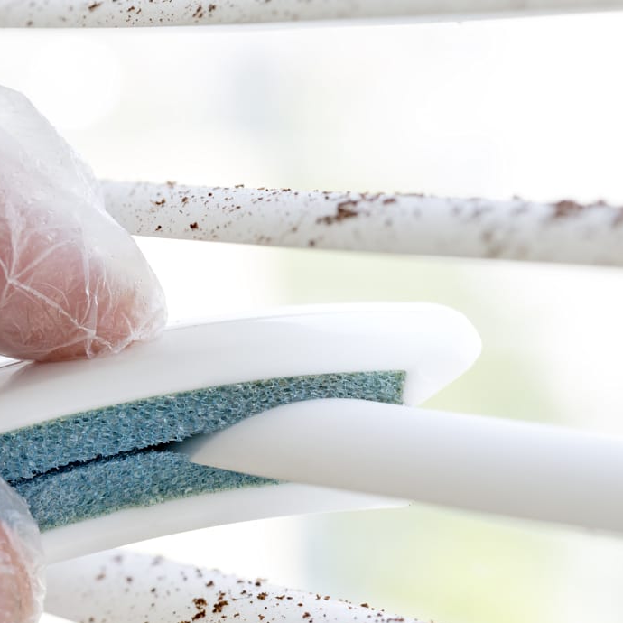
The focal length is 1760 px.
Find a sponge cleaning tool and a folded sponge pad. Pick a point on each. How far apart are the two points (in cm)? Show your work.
Sponge cleaning tool: pixel (177, 400), depth ≈ 21.0 cm
Folded sponge pad: pixel (143, 440), depth ≈ 21.4 cm
Offset across the image ≈ 0.7 cm
Depth offset = 21.4 − 21.0 = 0.4 cm
Distance = √(offset across the image² + depth offset²) = √(0.7² + 0.4²) = 0.8 cm
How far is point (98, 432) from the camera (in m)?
0.212
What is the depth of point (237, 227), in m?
0.221
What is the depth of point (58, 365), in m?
0.220
